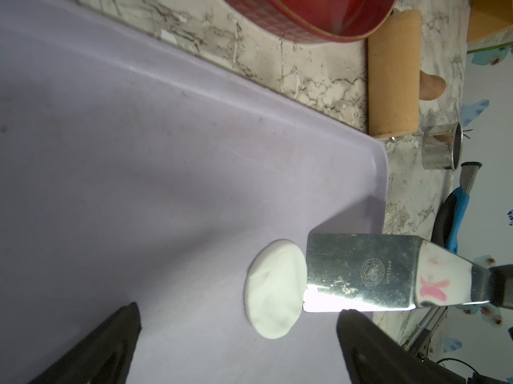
### Where does the wooden roller at 395,43 sit, left or right, with respect to the gripper? Tell me briefly.
The wooden roller at 395,43? right.

### am I lined up on the dough at 275,284 to within 0.9 in
No

### Along the approach vector, what's the offset from the TCP to the dough at 275,284? Tell me briefly.
That'd be 1.8 in.

### Please tell me the depth of the wooden roller at 395,43 as seen from the camera. Tell me briefly.
About 7.4 in from the camera.

